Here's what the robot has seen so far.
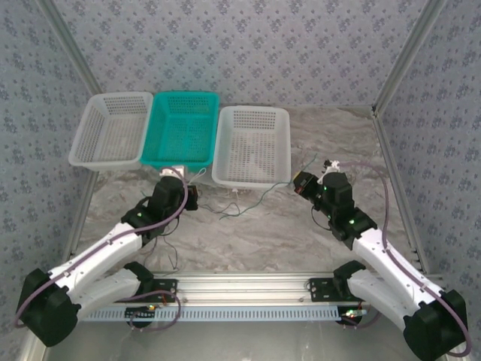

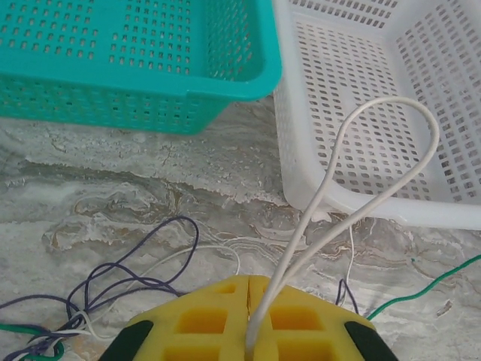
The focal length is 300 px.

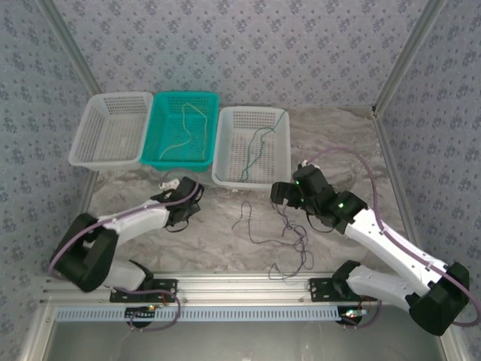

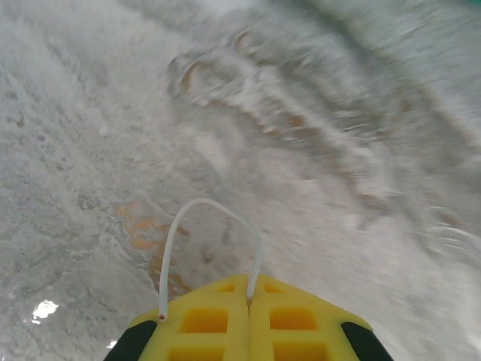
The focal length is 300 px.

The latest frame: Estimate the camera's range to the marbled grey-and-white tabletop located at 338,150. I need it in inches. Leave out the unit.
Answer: 4.8
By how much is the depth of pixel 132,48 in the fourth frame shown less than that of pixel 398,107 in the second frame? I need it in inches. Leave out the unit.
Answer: 10.4
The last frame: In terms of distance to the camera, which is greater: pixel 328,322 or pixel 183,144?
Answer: pixel 183,144
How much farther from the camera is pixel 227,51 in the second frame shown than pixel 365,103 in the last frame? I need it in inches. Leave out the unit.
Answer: 5.1
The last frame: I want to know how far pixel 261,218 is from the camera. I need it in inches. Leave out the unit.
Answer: 4.5
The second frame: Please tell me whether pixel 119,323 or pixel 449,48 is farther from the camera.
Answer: pixel 449,48
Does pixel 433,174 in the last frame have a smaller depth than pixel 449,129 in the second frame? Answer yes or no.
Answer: Yes
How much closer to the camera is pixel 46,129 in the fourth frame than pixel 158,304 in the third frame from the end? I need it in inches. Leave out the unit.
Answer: 4.2
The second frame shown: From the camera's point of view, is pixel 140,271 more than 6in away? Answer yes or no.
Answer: Yes
